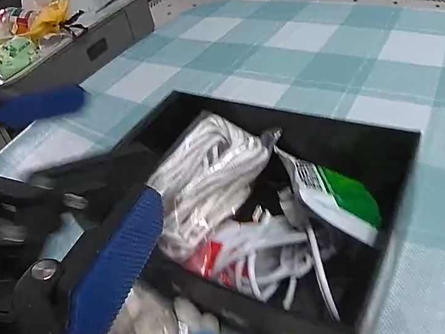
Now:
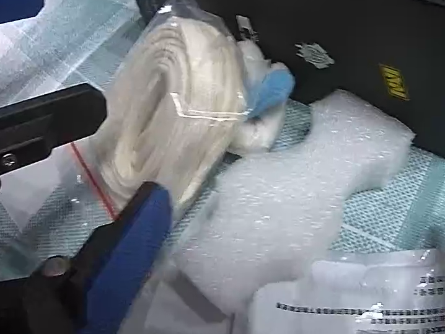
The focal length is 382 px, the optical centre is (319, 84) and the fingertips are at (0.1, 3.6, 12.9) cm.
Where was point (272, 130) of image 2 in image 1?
out of view
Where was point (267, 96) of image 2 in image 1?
out of view
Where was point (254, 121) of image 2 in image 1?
out of view
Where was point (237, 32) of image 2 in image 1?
[173, 294]
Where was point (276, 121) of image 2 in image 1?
out of view
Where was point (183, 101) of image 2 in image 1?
out of view
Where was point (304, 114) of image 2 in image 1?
out of view
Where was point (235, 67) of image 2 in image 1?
out of view
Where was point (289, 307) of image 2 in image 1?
out of view
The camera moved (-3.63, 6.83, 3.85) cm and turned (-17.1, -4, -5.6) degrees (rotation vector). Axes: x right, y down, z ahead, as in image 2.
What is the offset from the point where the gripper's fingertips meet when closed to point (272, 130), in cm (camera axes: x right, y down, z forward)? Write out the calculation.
Same point in image 1: out of view, so can't triangulate
Depth by eye ≈ 14.8 cm
Right of the camera = (x - centre x) · depth / focal length = (272 - 319) · 14.8 / 382 = -1.8 cm
Down from the camera = (y - centre y) · depth / focal length = (130 - 84) · 14.8 / 382 = 1.8 cm
Offset = (right, down, depth) - fingertips = (-1.8, 1.8, 14.8) - (0.1, 3.6, 12.9) = (-1.9, -1.8, 1.9) cm
Between the fingers? no
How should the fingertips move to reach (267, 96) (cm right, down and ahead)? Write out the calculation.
Same point in image 1: out of view, so can't triangulate
Depth by eye ≈ 13.8 cm
Right of the camera = (x - centre x) · depth / focal length = (267 - 319) · 13.8 / 382 = -1.9 cm
Down from the camera = (y - centre y) · depth / focal length = (96 - 84) · 13.8 / 382 = 0.4 cm
Offset = (right, down, depth) - fingertips = (-1.9, 0.4, 13.8) - (0.1, 3.6, 12.9) = (-2.0, -3.2, 0.9) cm
Between the fingers? no
